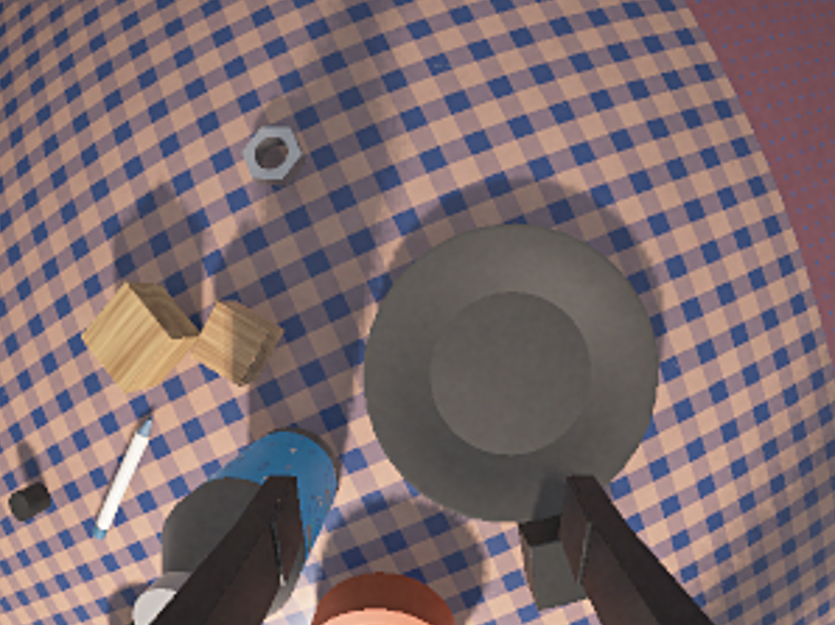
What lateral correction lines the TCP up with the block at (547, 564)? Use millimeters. right: 66mm
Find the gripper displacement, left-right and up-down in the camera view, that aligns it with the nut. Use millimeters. left: 100mm, then up: 126mm
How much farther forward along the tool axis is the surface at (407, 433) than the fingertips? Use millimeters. roughly 148mm
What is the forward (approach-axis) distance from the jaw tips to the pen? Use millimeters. roughly 142mm
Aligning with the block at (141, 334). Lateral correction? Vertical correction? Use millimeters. left: 160mm, then up: 25mm
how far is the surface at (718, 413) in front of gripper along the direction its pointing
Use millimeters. roughly 168mm
